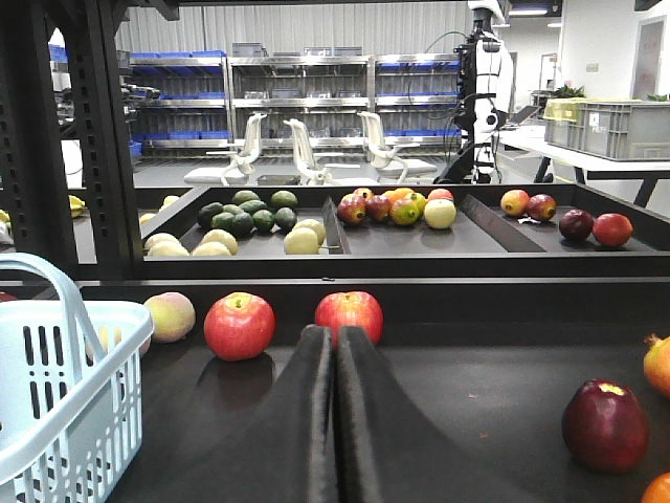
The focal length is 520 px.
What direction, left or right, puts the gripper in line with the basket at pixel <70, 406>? Left
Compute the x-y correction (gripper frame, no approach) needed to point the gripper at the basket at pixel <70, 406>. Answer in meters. Left by 0.19 m, then down by 0.18 m
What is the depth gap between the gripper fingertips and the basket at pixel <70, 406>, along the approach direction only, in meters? 0.21 m
